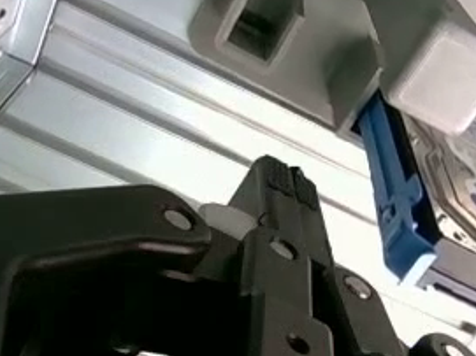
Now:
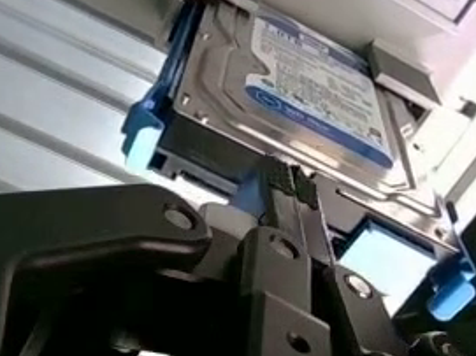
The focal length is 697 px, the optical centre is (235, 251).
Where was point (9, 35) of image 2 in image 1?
[176, 113]
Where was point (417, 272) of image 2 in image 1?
out of view
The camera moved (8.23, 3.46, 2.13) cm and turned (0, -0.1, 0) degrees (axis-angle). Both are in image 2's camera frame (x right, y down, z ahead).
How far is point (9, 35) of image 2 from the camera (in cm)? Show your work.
In image 1: (176, 113)
Lens distortion: small
Without the rotation = (176, 113) rotated by (0, 0.1, 0) degrees = (177, 113)
Parallax in x = 177 - 9 = 168 px
Pixels from centre = 177 - 235 = -58 px
Depth = (focal length · move right - pixels from centre · move ahead) / parallax = (697 · 8.23 - (-58) · 2.13) / 168 = (5736.31 - (-123.54)) / 168 = 5859.85 / 168 = 34.9 cm
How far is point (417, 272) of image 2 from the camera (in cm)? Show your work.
In image 1: out of view, so can't triangulate
Depth ≈ 22.0 cm
